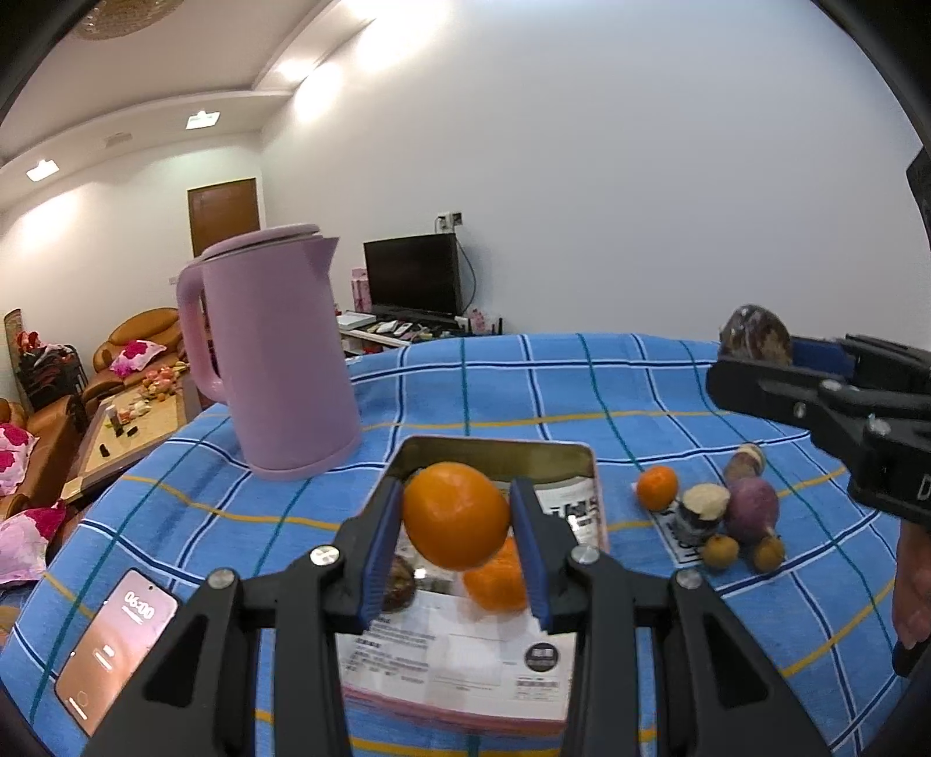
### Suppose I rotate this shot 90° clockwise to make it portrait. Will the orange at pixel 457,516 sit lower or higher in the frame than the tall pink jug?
lower

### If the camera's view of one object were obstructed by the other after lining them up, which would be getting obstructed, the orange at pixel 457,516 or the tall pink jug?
the tall pink jug

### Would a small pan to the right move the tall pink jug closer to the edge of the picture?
yes

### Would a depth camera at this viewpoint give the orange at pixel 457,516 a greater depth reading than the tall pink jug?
no

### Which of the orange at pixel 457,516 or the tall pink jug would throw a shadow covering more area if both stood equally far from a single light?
the tall pink jug

